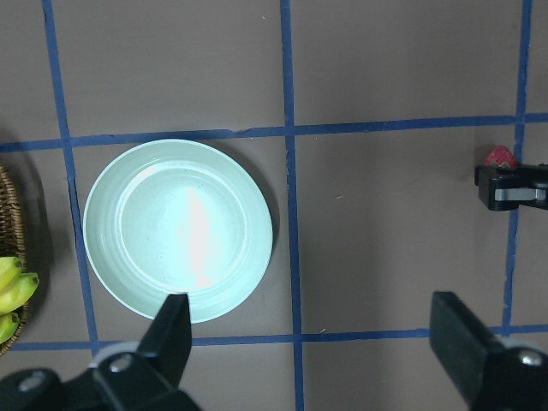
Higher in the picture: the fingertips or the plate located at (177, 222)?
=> the plate located at (177, 222)
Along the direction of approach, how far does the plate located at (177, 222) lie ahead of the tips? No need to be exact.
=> 27 centimetres
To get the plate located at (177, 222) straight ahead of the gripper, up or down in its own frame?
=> down
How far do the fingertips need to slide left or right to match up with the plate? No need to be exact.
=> 13 centimetres to the left
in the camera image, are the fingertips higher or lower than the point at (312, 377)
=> higher
